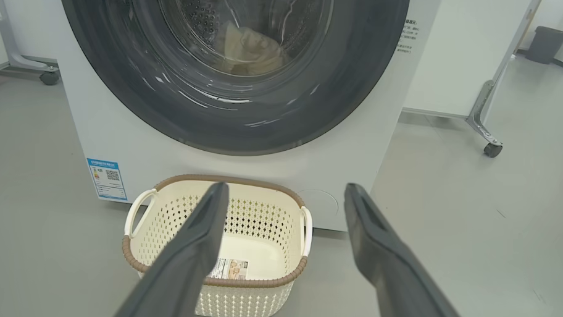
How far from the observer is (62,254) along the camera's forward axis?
57.7 cm

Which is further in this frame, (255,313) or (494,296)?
(494,296)

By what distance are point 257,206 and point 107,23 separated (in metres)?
0.406

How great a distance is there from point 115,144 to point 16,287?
0.968 ft

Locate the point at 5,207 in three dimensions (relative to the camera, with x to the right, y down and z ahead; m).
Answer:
(-0.609, 0.108, 0.653)

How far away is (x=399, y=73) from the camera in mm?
457

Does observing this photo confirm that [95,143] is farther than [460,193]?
No

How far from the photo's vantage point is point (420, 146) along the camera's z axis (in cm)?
109.1

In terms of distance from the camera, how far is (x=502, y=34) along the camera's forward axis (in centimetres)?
101.9

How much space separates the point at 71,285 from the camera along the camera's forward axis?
0.529 meters

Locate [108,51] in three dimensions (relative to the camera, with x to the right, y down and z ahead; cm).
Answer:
(-25.6, -15.9, 43.9)

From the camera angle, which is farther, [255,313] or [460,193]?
[460,193]

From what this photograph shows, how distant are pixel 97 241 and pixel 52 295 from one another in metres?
0.120

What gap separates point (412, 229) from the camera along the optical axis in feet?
2.418

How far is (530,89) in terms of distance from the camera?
1928mm

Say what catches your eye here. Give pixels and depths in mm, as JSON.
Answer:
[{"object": "white washing machine", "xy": [137, 137], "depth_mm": 556}, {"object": "wheeled metal frame leg", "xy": [492, 149], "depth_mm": 1087}, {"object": "cream basket", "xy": [255, 300], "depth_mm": 450}]

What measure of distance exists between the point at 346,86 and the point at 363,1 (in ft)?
0.374

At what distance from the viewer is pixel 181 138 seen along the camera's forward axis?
0.511 m
